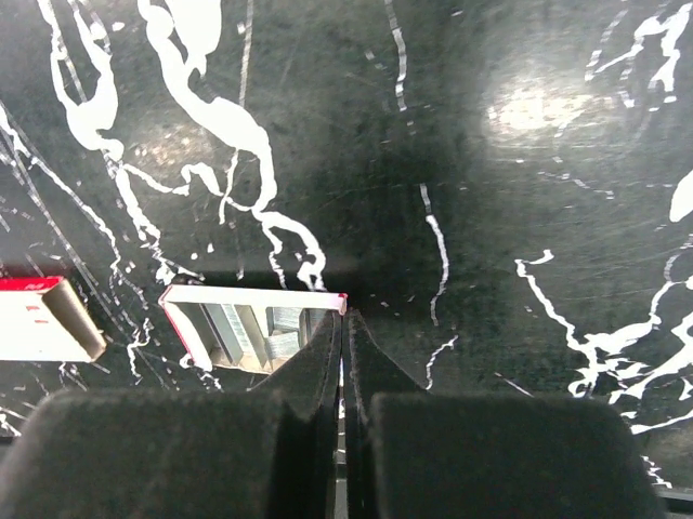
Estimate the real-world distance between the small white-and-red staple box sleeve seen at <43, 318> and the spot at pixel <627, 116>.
Around 21.5 centimetres.
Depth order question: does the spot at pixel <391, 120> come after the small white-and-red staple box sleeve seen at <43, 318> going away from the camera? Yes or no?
No.
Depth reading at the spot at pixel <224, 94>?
Around 12.0 centimetres.
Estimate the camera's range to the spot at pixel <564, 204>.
Around 12.0 centimetres.
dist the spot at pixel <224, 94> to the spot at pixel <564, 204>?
Around 10.2 centimetres.
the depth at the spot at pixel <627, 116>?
Around 10.5 centimetres.
